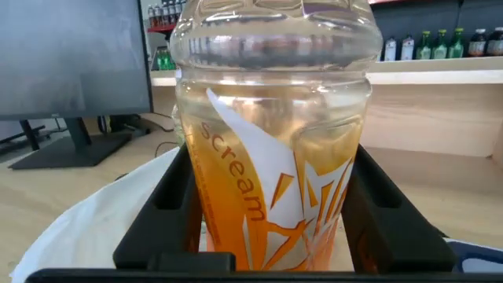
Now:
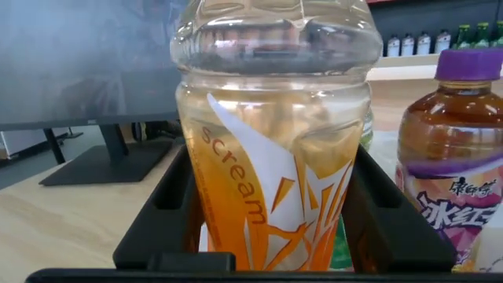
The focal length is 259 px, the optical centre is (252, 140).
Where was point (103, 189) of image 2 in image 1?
[64, 172]
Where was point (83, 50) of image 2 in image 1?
[48, 53]
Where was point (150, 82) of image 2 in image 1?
[104, 81]
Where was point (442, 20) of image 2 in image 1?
[409, 25]
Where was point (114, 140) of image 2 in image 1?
[77, 131]
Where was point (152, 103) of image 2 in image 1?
[107, 99]
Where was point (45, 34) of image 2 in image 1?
[15, 38]
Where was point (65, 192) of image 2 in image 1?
[31, 175]
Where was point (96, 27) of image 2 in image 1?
[58, 33]
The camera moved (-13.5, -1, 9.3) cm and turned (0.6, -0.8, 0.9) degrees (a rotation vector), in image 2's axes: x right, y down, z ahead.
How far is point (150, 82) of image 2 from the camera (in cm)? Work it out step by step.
In image 1: (104, 81)
Lens distortion: small
Without the rotation = (104, 81) rotated by (-0.6, 0.8, -0.9) degrees = (108, 87)
Parallax in x = 108 − 150 = -42 px
Pixels from centre = 108 − 252 = -144 px
Depth = (focal length × move right − pixels from centre × move ahead) ÷ parallax = (259 × (-13.5) − (-144) × 9.3) ÷ (-42) = (-3496.5 − (-1339.2)) ÷ (-42) = -2157.3 ÷ (-42) = 51.4 cm
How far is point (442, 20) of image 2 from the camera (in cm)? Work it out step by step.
In image 1: (409, 25)
Lens distortion: small
Without the rotation = (409, 25) rotated by (-0.6, 0.8, -0.9) degrees = (411, 25)
Parallax in x = 411 − 442 = -31 px
Pixels from centre = 411 − 252 = 159 px
Depth = (focal length × move right − pixels from centre × move ahead) ÷ parallax = (259 × (-13.5) − 159 × 9.3) ÷ (-31) = (-3496.5 − 1478.7) ÷ (-31) = -4975.2 ÷ (-31) = 160.5 cm
